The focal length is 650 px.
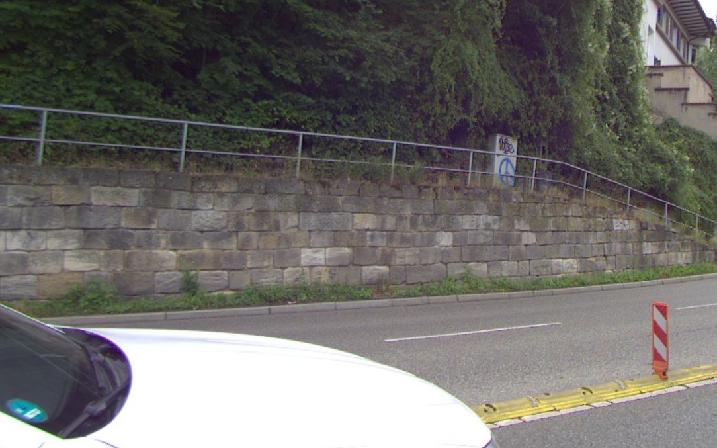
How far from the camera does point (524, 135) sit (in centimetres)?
1700

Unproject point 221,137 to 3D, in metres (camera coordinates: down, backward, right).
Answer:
(-1.56, -12.56, -2.55)

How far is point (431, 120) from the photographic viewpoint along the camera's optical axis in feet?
48.0

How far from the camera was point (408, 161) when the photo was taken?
1269 cm

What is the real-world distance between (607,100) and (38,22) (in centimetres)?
1631

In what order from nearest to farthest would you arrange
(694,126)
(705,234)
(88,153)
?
1. (88,153)
2. (705,234)
3. (694,126)

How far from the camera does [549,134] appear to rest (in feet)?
57.1

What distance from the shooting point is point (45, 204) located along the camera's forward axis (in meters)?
9.79

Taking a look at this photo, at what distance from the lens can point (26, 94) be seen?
1112 cm

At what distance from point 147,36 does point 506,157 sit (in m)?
8.99

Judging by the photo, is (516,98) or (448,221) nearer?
(448,221)

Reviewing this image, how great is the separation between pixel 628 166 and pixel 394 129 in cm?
870

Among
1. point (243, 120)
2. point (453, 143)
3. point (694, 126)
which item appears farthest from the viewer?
point (694, 126)

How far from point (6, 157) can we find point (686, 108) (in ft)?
72.4

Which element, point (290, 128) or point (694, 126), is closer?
point (290, 128)

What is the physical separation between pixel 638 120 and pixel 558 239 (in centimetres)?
819

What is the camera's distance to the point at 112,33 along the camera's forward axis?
11.8 metres

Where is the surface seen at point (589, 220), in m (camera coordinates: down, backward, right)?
(-0.09, -15.58, 5.70)

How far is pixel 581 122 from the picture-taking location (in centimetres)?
1706

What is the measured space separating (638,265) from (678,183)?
573 cm

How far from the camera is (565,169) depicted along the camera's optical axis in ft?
60.0

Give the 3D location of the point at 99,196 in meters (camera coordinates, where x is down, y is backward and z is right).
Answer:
(-0.41, -10.09, -3.81)

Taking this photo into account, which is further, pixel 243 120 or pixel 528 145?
pixel 528 145
